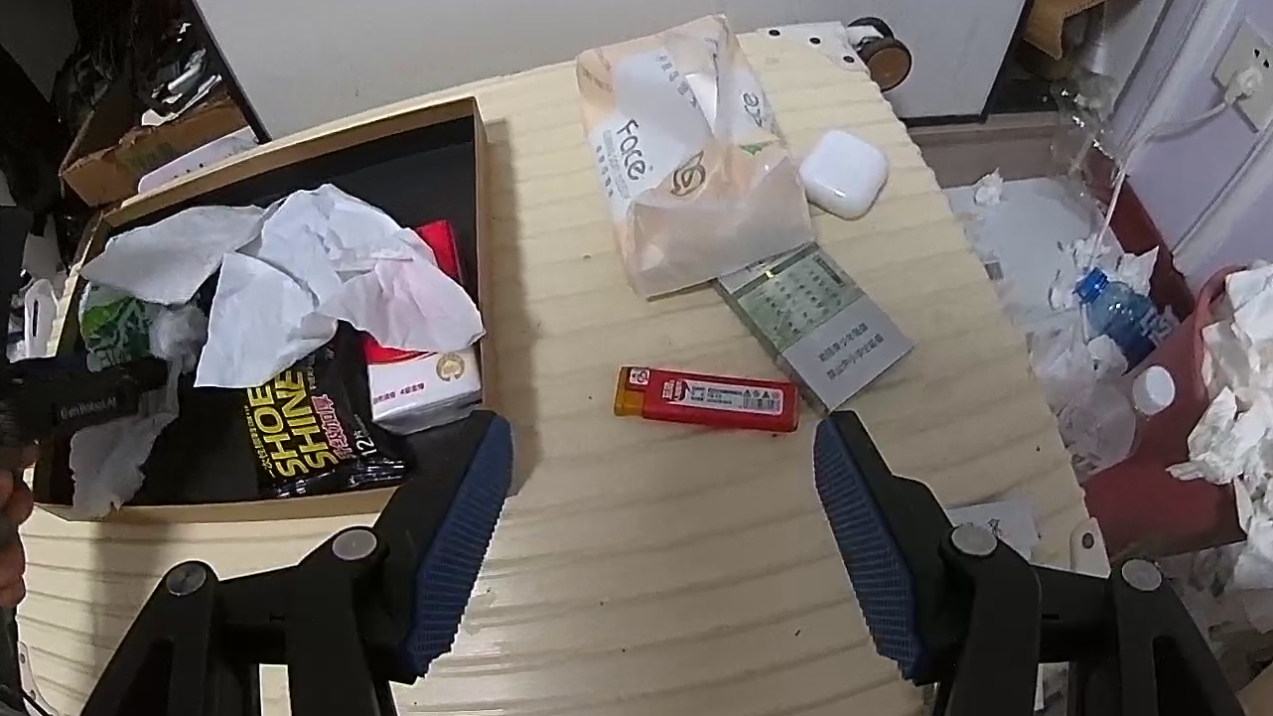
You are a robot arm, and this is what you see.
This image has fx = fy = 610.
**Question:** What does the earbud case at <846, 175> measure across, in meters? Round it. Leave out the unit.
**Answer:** 0.05

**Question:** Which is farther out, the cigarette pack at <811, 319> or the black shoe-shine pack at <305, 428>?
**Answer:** cigarette pack

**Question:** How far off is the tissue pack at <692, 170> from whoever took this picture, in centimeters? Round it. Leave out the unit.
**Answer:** 25

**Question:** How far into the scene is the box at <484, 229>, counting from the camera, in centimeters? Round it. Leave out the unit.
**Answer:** 28

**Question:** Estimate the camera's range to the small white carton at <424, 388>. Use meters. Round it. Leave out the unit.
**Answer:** 0.23

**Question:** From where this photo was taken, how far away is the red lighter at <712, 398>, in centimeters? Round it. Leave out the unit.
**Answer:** 25

